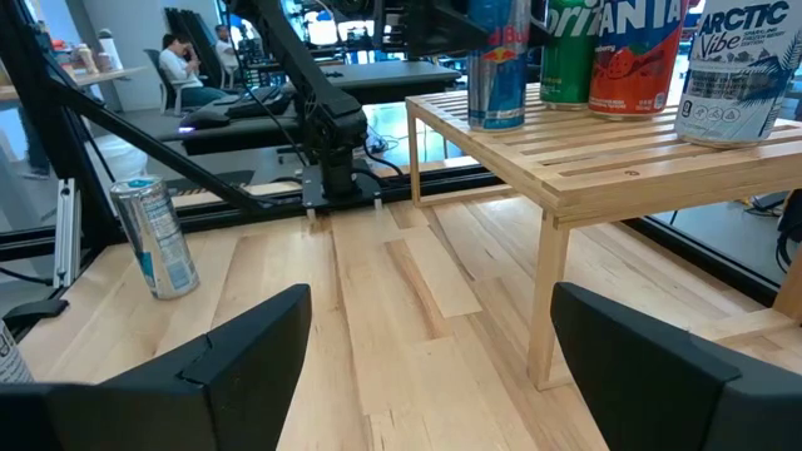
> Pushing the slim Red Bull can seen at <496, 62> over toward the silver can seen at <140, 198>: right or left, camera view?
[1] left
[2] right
[1]
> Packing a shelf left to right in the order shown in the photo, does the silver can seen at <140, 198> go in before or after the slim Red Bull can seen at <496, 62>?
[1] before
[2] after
[1]
